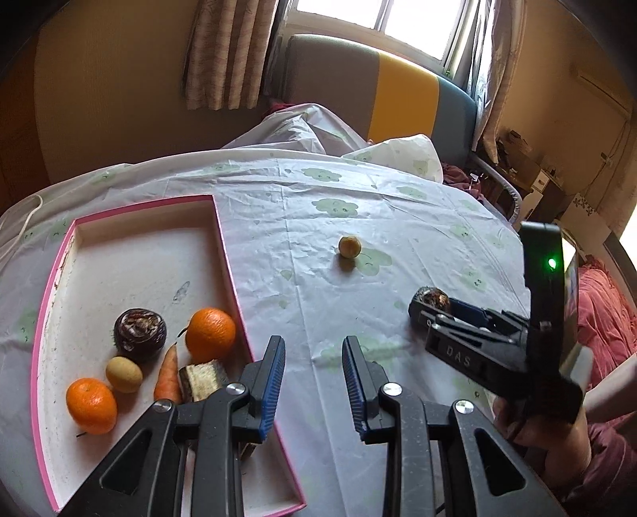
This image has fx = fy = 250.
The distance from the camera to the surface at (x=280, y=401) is 15.9 cm.
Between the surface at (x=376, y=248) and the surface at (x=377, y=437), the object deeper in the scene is the surface at (x=376, y=248).
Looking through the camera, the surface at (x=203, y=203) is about 24.8 cm away.
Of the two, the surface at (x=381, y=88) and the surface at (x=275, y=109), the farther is the surface at (x=381, y=88).
